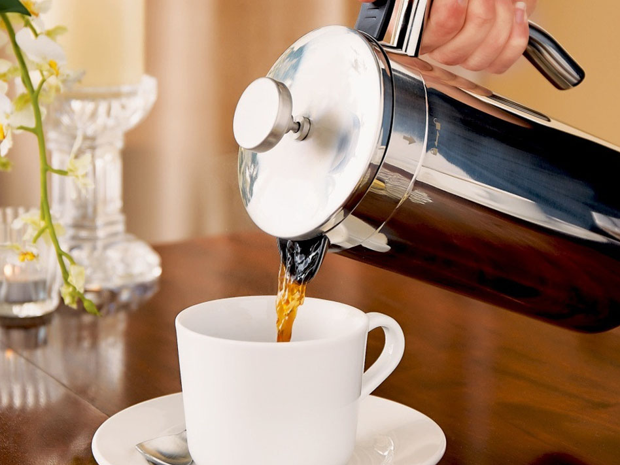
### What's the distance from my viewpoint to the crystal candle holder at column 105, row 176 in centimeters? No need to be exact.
95cm

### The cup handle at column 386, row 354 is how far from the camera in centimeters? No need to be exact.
60cm

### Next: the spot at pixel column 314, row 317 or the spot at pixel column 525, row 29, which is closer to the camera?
The spot at pixel column 314, row 317

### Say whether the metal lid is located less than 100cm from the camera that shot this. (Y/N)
Y

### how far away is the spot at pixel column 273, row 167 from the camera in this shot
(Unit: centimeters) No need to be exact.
56cm

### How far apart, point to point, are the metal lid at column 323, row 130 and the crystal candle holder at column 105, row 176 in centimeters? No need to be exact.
44cm

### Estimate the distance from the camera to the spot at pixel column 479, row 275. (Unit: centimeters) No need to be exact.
60cm

